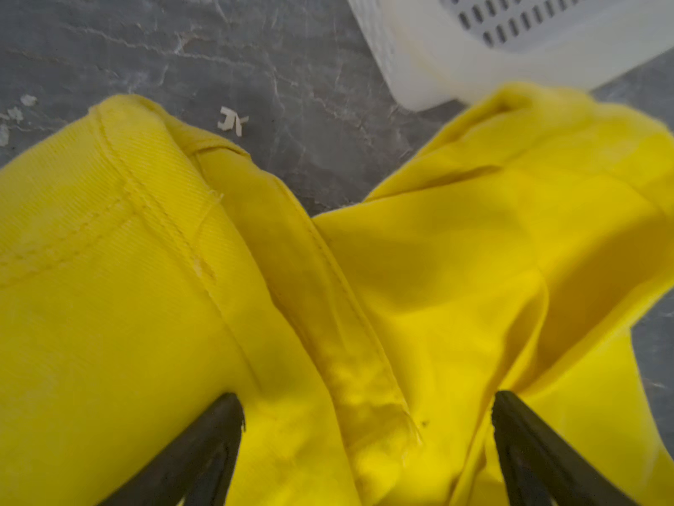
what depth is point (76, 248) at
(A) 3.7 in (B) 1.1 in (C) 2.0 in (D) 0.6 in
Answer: (A) 3.7 in
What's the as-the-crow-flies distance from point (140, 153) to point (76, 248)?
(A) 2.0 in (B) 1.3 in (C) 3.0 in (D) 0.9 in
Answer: (B) 1.3 in
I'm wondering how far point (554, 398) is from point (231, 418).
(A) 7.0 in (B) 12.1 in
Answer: (A) 7.0 in
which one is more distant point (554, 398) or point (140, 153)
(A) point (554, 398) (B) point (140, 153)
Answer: (A) point (554, 398)
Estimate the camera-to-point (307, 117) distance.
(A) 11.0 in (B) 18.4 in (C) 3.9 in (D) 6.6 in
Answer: (D) 6.6 in
